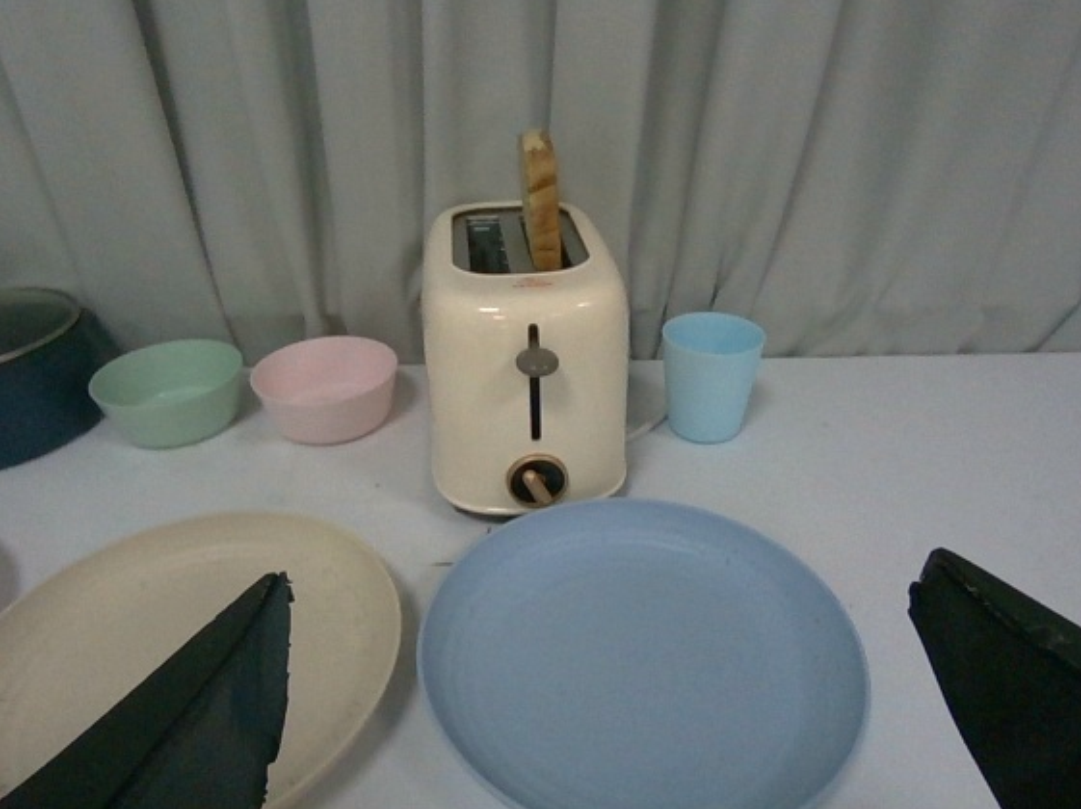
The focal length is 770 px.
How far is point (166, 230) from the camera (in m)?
0.641
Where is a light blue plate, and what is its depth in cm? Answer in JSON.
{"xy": [642, 686], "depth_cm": 39.9}
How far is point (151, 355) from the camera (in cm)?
67.3
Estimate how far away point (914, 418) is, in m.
0.629
